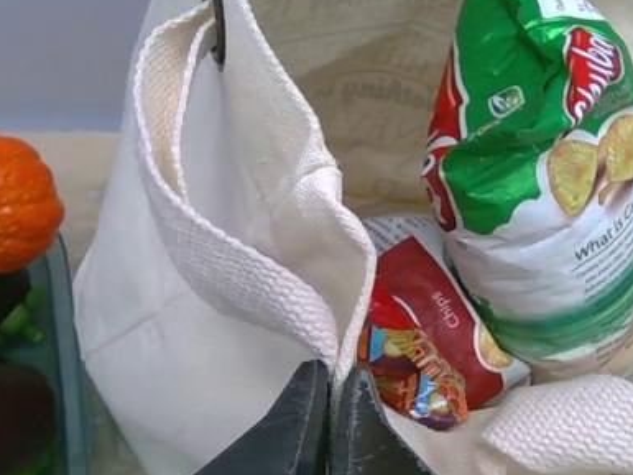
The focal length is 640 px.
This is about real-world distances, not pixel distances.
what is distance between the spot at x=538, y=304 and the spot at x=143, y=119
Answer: 0.214 m
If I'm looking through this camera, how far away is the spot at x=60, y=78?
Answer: 0.517 m
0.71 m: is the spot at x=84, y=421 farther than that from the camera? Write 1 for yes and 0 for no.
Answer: 0
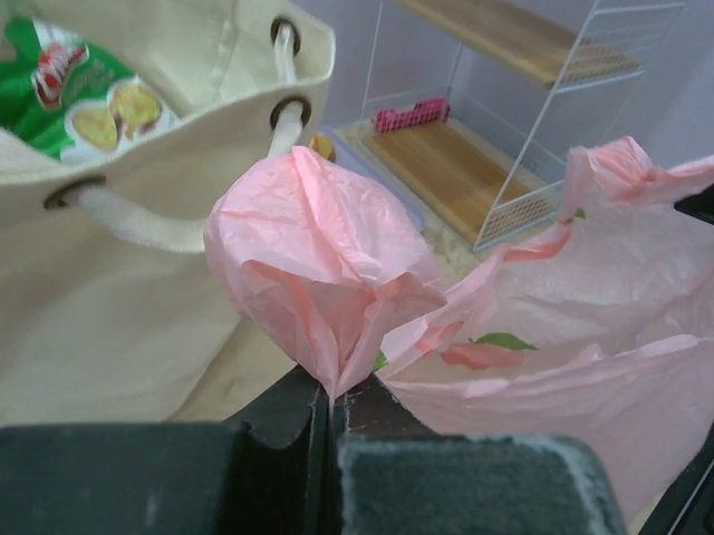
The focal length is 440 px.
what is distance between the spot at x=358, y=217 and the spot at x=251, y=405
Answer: 0.044 m
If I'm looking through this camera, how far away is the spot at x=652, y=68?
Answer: 0.623 m
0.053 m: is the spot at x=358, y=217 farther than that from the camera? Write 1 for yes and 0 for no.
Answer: 1
